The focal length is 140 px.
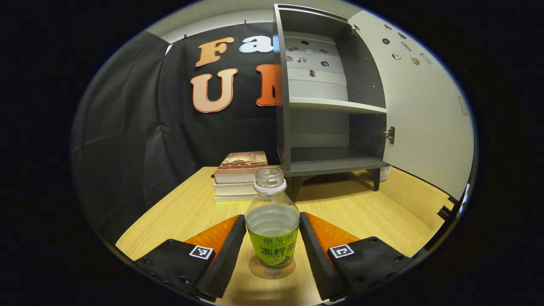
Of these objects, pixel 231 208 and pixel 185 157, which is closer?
pixel 231 208

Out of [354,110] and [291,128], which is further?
[291,128]

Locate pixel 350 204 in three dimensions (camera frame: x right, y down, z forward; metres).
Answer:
(0.256, 0.184, 0.356)

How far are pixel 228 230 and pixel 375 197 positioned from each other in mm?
500

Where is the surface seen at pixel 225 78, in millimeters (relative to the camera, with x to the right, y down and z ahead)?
(-277, -523, 673)

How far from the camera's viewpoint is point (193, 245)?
2.57 inches

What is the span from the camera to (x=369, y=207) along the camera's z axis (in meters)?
0.315

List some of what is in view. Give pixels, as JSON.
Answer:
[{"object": "coaster", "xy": [272, 274]}]

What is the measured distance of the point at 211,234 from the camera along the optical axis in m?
0.088

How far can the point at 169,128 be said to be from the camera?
0.720 meters

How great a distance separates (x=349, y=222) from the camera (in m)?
0.279

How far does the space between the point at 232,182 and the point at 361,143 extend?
0.543 meters

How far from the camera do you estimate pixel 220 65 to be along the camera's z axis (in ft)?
2.135

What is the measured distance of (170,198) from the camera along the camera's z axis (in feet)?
1.348

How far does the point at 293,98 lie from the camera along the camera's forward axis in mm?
313

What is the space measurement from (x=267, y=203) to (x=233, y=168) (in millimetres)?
327

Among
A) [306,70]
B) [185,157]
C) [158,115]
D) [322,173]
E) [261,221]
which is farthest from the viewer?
[185,157]

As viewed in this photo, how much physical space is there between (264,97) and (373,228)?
31.69 inches
